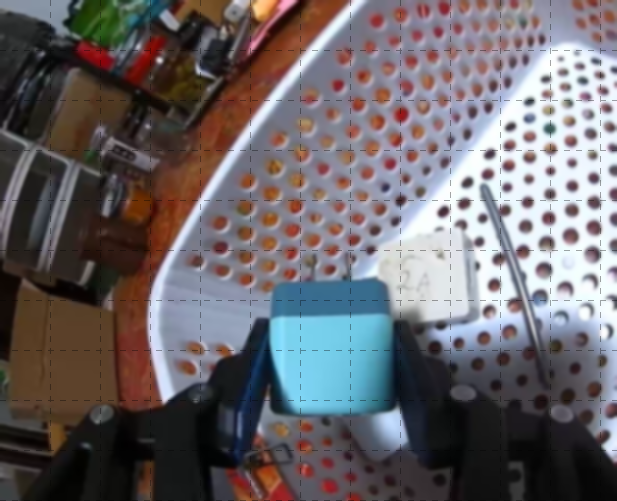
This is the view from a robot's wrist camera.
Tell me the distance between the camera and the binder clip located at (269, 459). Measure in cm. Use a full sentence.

In this image, the depth of the binder clip located at (269, 459) is roughly 12.7 cm.

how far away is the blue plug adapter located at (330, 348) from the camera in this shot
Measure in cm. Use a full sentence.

The distance between the lens and the blue plug adapter located at (330, 348) is 10.2 cm.

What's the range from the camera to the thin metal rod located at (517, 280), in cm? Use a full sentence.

The distance from the camera to the thin metal rod located at (517, 280) comes out to 14.6 cm.

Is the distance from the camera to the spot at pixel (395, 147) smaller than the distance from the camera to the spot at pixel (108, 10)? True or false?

True.

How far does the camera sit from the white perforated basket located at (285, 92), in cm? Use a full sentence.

From the look of it, the white perforated basket located at (285, 92) is 13.3 cm from the camera.

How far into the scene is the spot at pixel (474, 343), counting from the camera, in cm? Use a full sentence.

The picture puts the spot at pixel (474, 343) at a depth of 15.5 cm.

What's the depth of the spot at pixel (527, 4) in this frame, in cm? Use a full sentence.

From where the picture was taken, the spot at pixel (527, 4) is about 13.3 cm away.

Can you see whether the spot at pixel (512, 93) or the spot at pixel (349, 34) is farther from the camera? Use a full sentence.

Between the spot at pixel (349, 34) and the spot at pixel (512, 93), the one that lies farther from the camera is the spot at pixel (512, 93).

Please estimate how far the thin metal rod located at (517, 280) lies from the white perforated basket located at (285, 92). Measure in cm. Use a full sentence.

Taking depth into account, the thin metal rod located at (517, 280) and the white perforated basket located at (285, 92) are 14.1 cm apart.

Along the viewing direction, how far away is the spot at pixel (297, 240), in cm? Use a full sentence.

The range from the camera to the spot at pixel (297, 240) is 18.4 cm.

